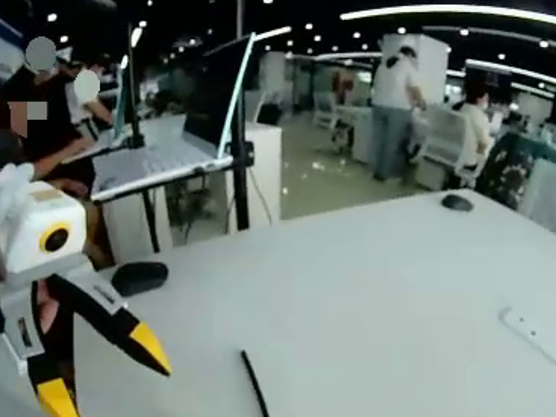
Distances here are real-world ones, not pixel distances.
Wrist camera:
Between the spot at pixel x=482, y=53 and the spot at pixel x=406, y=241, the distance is 4.94 meters.
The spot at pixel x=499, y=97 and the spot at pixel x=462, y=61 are 1.47 meters apart.
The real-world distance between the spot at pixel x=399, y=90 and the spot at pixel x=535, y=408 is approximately 3.34 meters.
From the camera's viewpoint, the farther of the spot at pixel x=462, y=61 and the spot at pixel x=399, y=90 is the spot at pixel x=462, y=61.
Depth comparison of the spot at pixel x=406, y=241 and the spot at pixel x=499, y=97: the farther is the spot at pixel x=499, y=97.
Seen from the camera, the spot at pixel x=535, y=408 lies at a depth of 0.23 meters.
